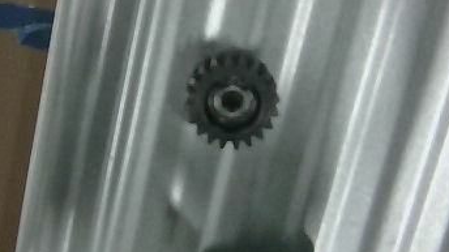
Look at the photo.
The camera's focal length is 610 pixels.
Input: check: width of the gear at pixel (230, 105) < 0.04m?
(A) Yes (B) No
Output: (A)
